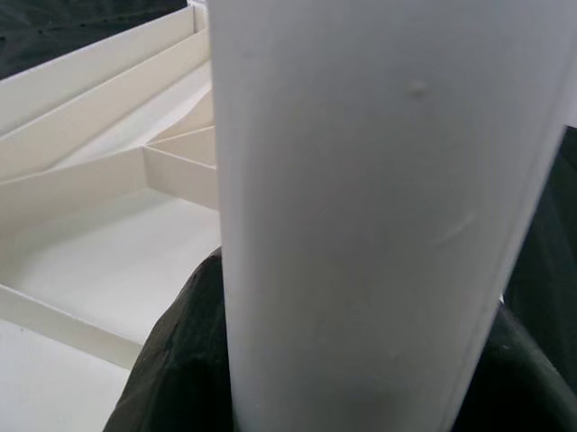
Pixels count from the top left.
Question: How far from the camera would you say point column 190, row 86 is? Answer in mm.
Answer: approx. 353 mm

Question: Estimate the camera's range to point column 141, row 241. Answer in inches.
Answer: approx. 8 in

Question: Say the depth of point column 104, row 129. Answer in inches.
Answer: approx. 11 in

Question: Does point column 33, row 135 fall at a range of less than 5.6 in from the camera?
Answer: no

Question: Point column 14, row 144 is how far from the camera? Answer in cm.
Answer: approx. 23 cm

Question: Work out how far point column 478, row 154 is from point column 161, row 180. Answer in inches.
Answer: approx. 9 in

